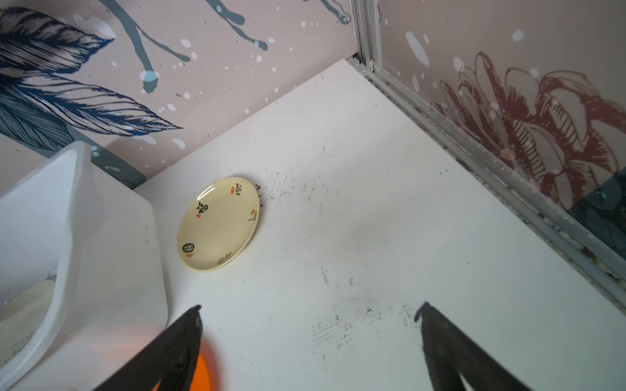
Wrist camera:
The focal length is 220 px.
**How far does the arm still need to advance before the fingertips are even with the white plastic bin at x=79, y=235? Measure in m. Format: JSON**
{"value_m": 0.133}

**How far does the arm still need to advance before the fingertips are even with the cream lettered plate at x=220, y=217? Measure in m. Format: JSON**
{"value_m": 0.255}

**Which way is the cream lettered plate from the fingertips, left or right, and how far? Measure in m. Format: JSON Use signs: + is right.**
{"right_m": -0.151}

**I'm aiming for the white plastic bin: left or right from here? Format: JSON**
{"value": "left"}

